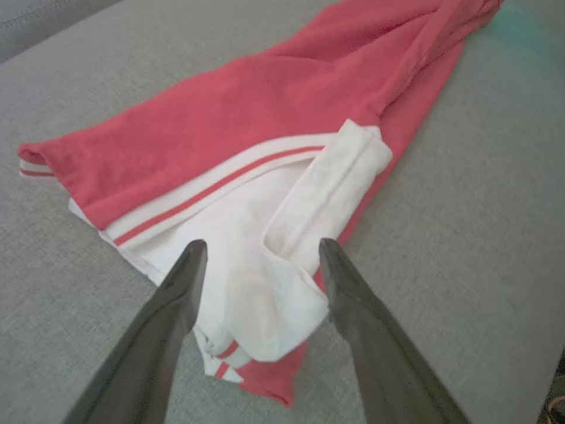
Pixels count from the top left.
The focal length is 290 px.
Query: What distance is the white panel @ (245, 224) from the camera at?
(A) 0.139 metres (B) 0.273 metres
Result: A
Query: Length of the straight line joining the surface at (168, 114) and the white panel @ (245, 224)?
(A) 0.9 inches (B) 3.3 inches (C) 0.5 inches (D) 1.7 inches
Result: B
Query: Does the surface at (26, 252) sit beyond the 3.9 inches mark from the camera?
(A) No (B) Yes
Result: B
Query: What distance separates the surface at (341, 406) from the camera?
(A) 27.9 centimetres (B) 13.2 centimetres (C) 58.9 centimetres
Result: B
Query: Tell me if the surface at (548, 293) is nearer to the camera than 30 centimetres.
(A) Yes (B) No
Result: A
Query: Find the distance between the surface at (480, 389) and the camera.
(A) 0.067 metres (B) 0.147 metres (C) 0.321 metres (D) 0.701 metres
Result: B
